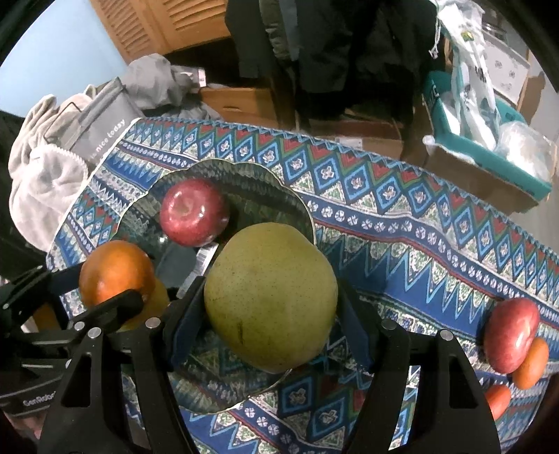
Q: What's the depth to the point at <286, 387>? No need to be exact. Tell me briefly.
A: Close to 141 millimetres.
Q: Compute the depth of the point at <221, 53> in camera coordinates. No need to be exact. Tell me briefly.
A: Somewhere near 610 millimetres.
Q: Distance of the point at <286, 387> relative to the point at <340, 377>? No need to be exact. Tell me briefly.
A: Straight line: 48 millimetres.
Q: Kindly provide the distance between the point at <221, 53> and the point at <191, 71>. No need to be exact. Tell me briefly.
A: I'd say 137 millimetres.
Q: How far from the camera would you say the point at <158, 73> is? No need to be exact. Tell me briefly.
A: Approximately 496 millimetres.
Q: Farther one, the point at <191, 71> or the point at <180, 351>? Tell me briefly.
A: The point at <191, 71> is more distant.
